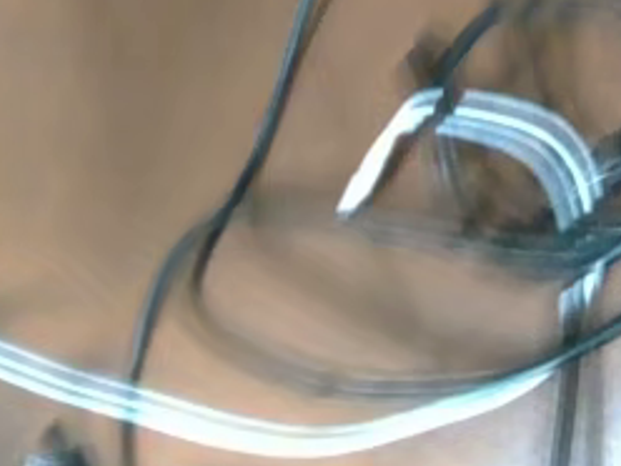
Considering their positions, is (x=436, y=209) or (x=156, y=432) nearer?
(x=436, y=209)

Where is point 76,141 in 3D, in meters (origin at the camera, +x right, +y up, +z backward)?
(-0.116, 0.046, -0.413)

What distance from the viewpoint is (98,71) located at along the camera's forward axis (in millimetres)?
405

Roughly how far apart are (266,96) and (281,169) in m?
0.031

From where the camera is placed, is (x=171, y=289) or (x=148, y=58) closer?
(x=171, y=289)

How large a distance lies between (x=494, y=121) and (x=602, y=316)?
6.7cm

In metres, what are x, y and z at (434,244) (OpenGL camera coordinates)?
(0.039, -0.003, -0.252)

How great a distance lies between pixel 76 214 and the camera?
0.406 meters

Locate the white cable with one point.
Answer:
(226, 432)

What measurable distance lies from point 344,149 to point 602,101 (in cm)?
9.5

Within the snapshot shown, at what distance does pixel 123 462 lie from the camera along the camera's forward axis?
1.176 feet

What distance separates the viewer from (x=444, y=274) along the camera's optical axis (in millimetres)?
249

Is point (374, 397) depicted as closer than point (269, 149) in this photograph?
Yes

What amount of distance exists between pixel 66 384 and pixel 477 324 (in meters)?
0.235

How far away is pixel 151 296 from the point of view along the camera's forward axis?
355 millimetres

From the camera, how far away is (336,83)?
0.288 m

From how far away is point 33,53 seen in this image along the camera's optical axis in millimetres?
456

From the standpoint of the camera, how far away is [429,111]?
0.848 feet
